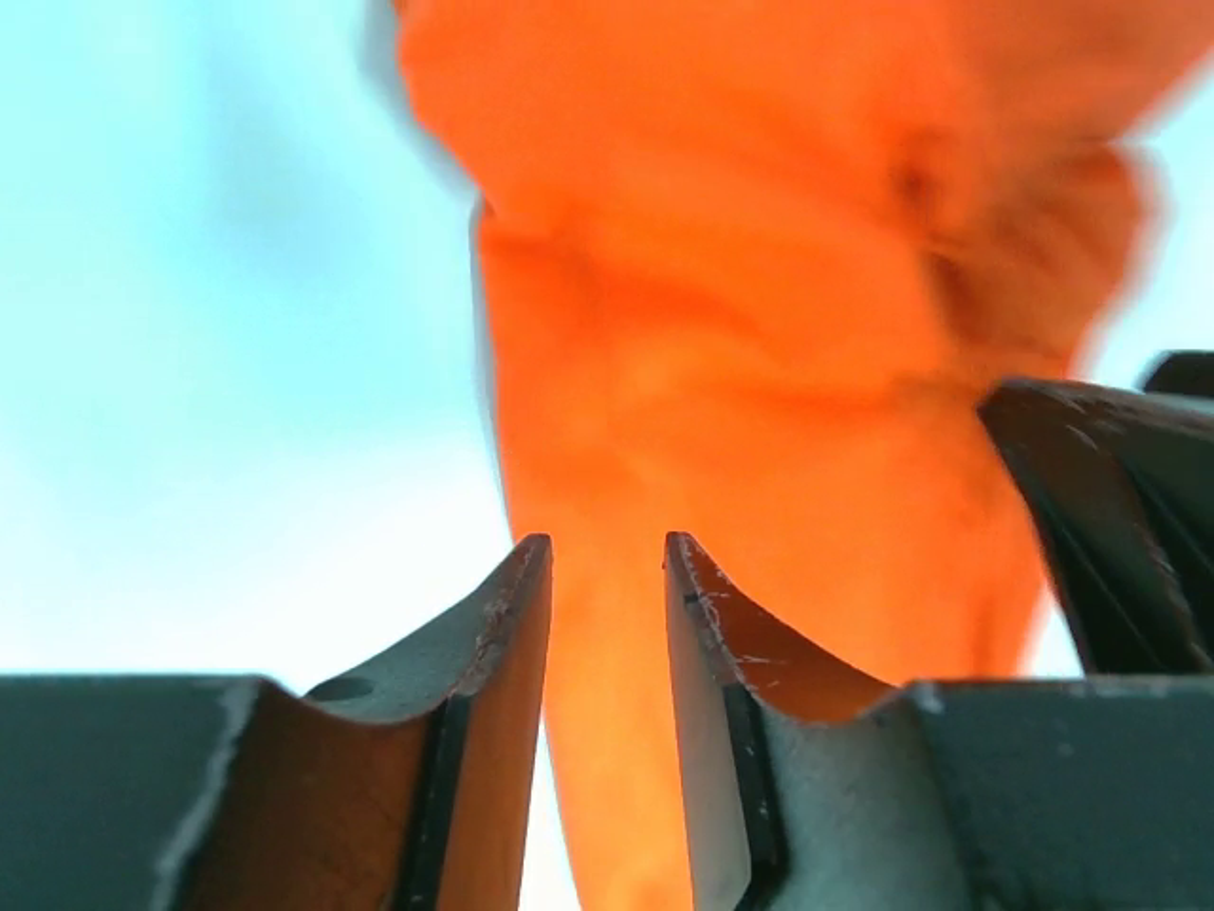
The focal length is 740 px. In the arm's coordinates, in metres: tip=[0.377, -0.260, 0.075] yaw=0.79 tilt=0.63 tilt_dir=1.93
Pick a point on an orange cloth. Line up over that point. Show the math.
Orange cloth: at (782, 226)
Going straight down, the gripper lands at: (550, 477)
Error right in the image ~ 0.057 m
Error up in the image ~ 0.061 m
Image right, in the arm's axes = (cos(yaw), sin(yaw)) = (cos(0.79), sin(0.79)) = (0.704, 0.710)
Image up, in the arm's axes = (-sin(yaw), cos(yaw)) = (-0.710, 0.704)
Move = error right * image right + error up * image up = 0.057 * (0.704, 0.710) + 0.061 * (-0.710, 0.704) = (-0.003, 0.083) m
Target = tip + move = (0.377, -0.260) + (-0.003, 0.083) = (0.374, -0.177) m
Length of the move = sqrt((-0.003)**2 + 0.083**2) = 0.083 m
Lined up before the move (within 0.02 m)? 0.083 >= 0.02, so no
